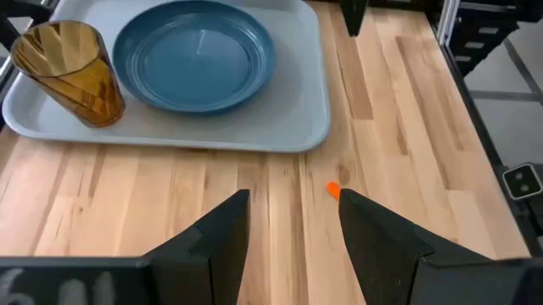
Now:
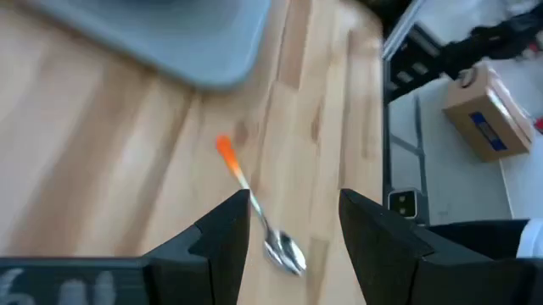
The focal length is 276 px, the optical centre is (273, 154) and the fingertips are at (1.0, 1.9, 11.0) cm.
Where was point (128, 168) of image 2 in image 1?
[278, 231]
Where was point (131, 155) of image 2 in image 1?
[276, 221]
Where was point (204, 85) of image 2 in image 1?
[303, 149]
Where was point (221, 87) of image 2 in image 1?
[314, 145]
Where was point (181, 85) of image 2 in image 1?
[287, 157]
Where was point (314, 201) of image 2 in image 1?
[426, 207]
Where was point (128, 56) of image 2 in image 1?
[245, 151]
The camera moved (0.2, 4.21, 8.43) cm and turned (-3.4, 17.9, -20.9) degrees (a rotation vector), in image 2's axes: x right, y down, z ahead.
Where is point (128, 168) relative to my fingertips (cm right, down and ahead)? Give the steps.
Match in image 1: (278, 231)
Lens distortion: small
Without the rotation = (278, 231) rotated by (3.4, -17.9, 20.9) degrees = (165, 198)
Shift in x = 165 - 128 = 37 px
Pixels from centre = 165 - 273 = -108 px
Depth = (focal length × move right - pixels from centre × move ahead) / shift = (276 × 0.2 - (-108) × 8.43) / 37 = (55.2 - (-910.44)) / 37 = 965.64 / 37 = 26.1 cm
Right of the camera = (x - centre x) × depth / focal length = (128 - 273) × 26.1 / 276 = -13.7 cm
Down from the camera = (y - centre y) × depth / focal length = (168 - 154) × 26.1 / 276 = 1.3 cm
From the fingertips = (right, down, depth) - fingertips = (-13.7, 1.3, 26.1) - (1.0, 1.9, 11.0) = (-14.7, -0.6, 15.1) cm
Between the fingers? no
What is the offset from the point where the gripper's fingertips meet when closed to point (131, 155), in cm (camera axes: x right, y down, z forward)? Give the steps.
Match in image 1: (276, 221)
Lens distortion: small
Without the rotation = (276, 221) rotated by (3.4, -17.9, 20.9) degrees = (167, 188)
Shift in x = 167 - 131 = 36 px
Pixels from centre = 167 - 273 = -106 px
Depth = (focal length × move right - pixels from centre × move ahead) / shift = (276 × 0.2 - (-106) × 8.43) / 36 = (55.2 - (-893.58)) / 36 = 948.78 / 36 = 26.4 cm
Right of the camera = (x - centre x) × depth / focal length = (131 - 273) × 26.4 / 276 = -13.6 cm
Down from the camera = (y - centre y) × depth / focal length = (155 - 154) × 26.4 / 276 = 0.1 cm
From the fingertips = (right, down, depth) - fingertips = (-13.6, 0.1, 26.4) - (1.0, 1.9, 11.0) = (-14.6, -1.8, 15.4) cm
Between the fingers? no
